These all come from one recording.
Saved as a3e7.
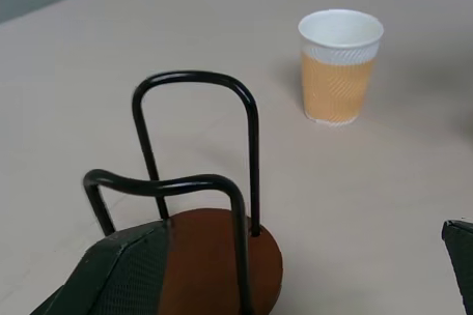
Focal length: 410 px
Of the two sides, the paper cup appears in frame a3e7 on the right.
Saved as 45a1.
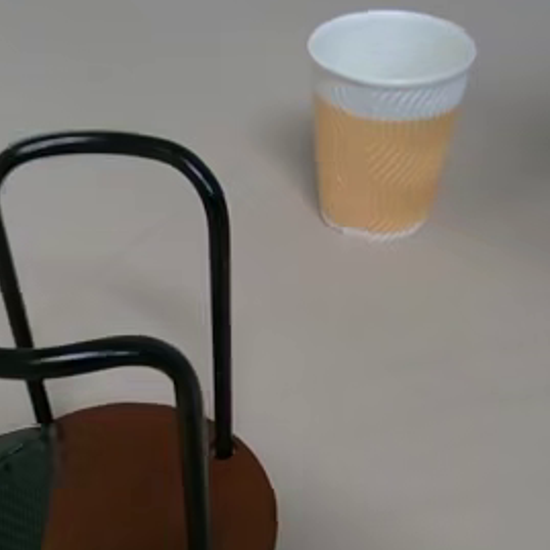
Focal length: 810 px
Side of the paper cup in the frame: right.
